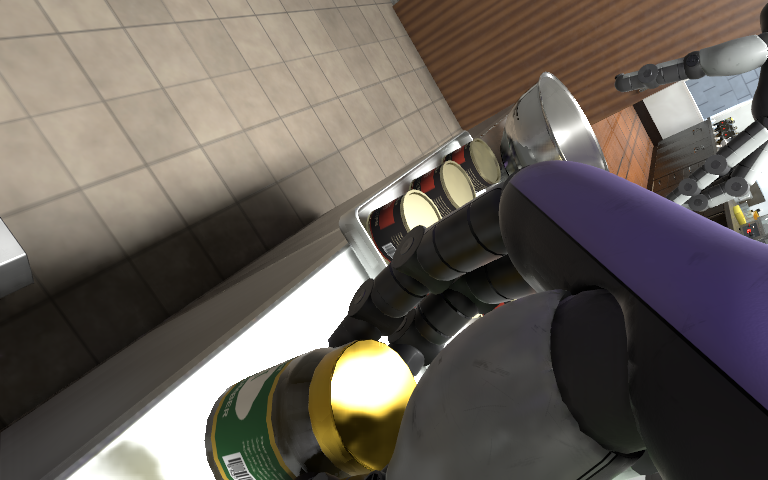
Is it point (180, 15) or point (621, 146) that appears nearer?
point (180, 15)

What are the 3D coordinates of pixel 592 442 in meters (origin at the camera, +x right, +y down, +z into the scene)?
(0.047, 0.046, 0.118)

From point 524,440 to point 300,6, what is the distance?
2419mm

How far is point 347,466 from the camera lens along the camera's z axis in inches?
9.50

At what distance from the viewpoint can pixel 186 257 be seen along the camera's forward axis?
55.75 inches

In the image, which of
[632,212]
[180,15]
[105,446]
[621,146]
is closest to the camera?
[632,212]

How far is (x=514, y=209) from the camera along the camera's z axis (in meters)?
0.187

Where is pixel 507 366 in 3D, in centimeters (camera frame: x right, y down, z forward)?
(3.0, 3.0, 12.6)

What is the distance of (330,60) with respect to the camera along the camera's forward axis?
2.286 meters

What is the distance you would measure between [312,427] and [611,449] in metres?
0.154

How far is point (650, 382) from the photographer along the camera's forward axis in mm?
103

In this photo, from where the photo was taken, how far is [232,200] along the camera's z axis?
5.262ft

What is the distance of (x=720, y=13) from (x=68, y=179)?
8.476 ft

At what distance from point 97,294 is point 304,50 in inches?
53.56

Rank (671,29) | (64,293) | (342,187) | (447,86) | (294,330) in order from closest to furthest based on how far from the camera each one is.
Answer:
(294,330)
(64,293)
(342,187)
(671,29)
(447,86)

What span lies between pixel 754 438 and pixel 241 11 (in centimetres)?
215.7

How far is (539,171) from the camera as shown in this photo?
19.1 cm

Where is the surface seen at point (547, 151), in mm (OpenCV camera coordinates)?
(261, -141, 839)

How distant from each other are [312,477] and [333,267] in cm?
29.9

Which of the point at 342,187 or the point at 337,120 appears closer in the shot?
the point at 342,187

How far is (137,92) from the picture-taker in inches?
58.67

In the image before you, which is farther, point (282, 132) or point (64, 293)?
point (282, 132)

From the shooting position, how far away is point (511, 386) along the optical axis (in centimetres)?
12.5
